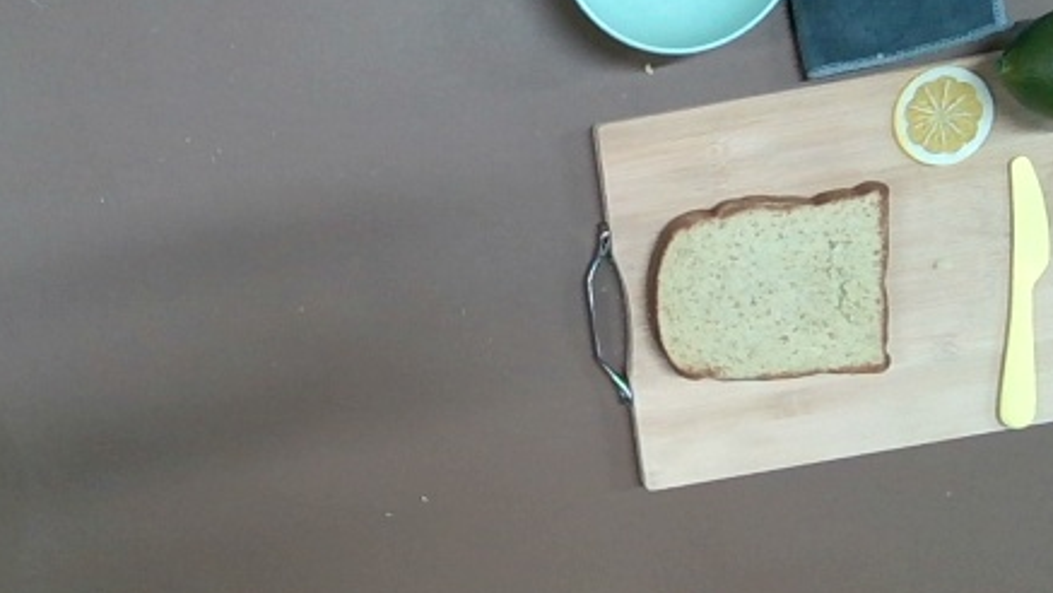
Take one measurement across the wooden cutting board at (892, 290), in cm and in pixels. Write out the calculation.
True span ≈ 23.7 cm
Edge pixels: (856, 78), (918, 441)
Span in pixels = √((918 − 856)² + (441 − 78)²) = 368 px
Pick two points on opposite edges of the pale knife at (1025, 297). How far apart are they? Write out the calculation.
True span ≈ 16.7 cm
Edge pixels: (1019, 428), (1032, 165)
Span in pixels = √((1032 − 1019)² + (428 − 165)²) = 263 px
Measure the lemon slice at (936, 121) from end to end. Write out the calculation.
True span ≈ 5.8 cm
Edge pixels: (906, 152), (979, 79)
Span in pixels = √((979 − 906)² + (152 − 79)²) = 103 px
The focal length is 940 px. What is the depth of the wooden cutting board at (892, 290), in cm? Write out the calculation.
Distance from the camera = focal length × true span ÷ span in pixels = 940 × 23.7 ÷ 368 = 60.5 cm
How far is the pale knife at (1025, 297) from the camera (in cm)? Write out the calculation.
Distance from the camera = focal length × true span ÷ span in pixels = 940 × 16.7 ÷ 263 = 59.7 cm
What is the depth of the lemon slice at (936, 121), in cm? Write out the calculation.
Distance from the camera = focal length × true span ÷ span in pixels = 940 × 5.8 ÷ 103 = 52.9 cm
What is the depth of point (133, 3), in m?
0.539
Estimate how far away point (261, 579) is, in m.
0.623
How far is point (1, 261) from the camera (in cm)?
57.2
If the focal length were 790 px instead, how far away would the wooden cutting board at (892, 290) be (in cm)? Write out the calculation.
Distance from the camera = focal length × true span ÷ span in pixels = 790 × 23.7 ÷ 368 = 50.9 cm
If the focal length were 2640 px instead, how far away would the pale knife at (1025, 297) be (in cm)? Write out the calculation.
Distance from the camera = focal length × true span ÷ span in pixels = 2640 × 16.7 ÷ 263 = 167.6 cm
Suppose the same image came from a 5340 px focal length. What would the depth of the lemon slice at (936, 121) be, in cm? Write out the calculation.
Distance from the camera = focal length × true span ÷ span in pixels = 5340 × 5.8 ÷ 103 = 300.7 cm
